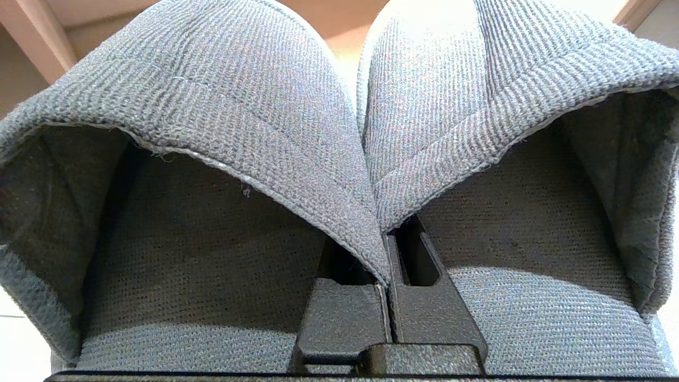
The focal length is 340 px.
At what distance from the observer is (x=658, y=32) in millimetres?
875

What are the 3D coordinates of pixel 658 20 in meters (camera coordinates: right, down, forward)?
(0.804, -0.433, 0.871)

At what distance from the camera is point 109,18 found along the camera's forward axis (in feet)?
3.377

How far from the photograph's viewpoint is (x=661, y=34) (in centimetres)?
87.1

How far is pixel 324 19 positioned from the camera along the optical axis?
113.2 cm

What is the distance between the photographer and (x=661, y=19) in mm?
866

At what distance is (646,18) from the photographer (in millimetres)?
884

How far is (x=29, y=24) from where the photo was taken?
553 millimetres

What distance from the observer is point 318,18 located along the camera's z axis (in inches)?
44.04

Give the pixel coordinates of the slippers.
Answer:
[340, 132]
